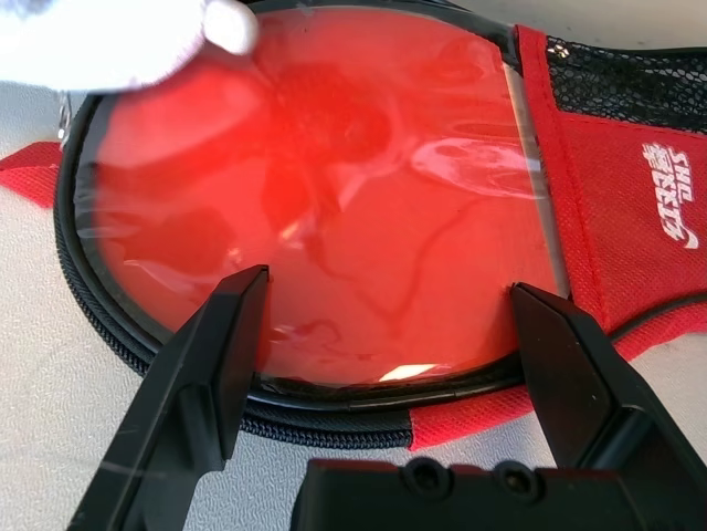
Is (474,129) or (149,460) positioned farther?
(474,129)

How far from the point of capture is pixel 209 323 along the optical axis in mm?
93

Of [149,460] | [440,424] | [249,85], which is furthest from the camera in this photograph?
[249,85]

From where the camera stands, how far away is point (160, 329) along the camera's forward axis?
4.86 inches

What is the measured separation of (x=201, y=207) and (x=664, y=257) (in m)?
0.15

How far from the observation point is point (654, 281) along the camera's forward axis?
141 mm

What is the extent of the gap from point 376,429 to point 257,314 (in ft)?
0.14

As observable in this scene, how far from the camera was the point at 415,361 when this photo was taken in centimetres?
12.8

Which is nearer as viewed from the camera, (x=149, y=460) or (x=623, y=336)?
(x=149, y=460)

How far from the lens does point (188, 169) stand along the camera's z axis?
150 mm

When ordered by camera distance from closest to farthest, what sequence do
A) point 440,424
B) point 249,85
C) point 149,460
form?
point 149,460, point 440,424, point 249,85

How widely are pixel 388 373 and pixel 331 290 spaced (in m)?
0.03

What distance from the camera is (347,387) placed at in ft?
0.40

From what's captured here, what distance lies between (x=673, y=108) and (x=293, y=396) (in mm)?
183

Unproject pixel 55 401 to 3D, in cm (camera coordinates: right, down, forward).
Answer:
(-8.7, 3.9, 12.6)

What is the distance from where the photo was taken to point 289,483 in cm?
12.7

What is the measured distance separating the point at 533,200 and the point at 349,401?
3.87 inches

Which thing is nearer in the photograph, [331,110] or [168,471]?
[168,471]

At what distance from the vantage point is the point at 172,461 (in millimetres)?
72

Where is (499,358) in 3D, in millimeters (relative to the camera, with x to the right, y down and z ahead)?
(43, 27, 127)

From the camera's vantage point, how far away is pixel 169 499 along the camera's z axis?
0.232ft

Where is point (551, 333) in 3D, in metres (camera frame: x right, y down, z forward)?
(0.048, 0.016, 0.105)

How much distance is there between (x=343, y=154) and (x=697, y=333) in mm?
137
